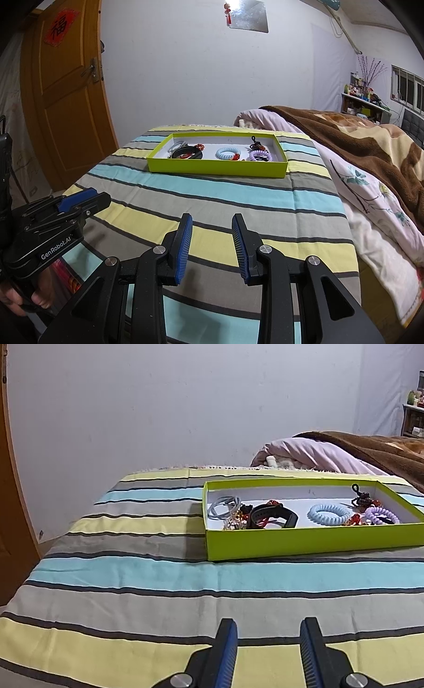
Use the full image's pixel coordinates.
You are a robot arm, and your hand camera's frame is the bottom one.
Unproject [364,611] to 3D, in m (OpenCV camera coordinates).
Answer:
(0.128, 0.080, 0.207)

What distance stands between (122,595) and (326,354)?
5.985ft

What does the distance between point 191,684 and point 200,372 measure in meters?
1.427

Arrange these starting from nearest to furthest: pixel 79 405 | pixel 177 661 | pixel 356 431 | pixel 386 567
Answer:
pixel 177 661 < pixel 386 567 < pixel 79 405 < pixel 356 431

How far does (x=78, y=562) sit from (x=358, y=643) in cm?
29.1

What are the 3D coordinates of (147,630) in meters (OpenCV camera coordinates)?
(-0.054, 0.088, 0.209)

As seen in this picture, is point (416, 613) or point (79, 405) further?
point (79, 405)

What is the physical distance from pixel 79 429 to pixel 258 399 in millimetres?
926

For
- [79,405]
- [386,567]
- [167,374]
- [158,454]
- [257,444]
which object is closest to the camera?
[386,567]

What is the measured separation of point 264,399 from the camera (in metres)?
1.473

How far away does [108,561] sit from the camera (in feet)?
0.964

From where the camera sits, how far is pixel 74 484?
1.248 m

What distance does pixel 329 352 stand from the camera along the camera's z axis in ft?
4.875

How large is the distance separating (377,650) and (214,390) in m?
1.394

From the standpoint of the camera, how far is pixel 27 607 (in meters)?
0.233

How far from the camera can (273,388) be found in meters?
1.468

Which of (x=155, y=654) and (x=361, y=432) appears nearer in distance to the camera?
(x=155, y=654)

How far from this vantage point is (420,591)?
21.8cm

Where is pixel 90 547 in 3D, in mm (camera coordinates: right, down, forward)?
(-147, 34, 319)

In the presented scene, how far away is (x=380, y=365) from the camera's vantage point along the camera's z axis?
5.508 feet

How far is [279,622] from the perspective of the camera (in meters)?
0.208

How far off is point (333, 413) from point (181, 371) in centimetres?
105.1

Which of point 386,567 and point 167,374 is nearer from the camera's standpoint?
point 386,567
